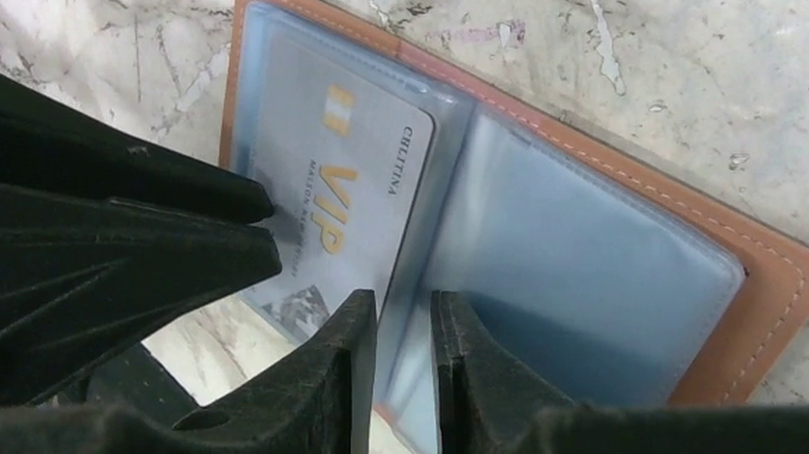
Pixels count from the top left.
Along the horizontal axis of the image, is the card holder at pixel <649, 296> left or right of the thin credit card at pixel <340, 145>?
Right.
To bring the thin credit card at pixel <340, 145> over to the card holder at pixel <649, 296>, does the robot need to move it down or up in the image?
Down.
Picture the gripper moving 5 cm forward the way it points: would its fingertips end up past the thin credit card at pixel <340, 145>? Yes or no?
Yes.
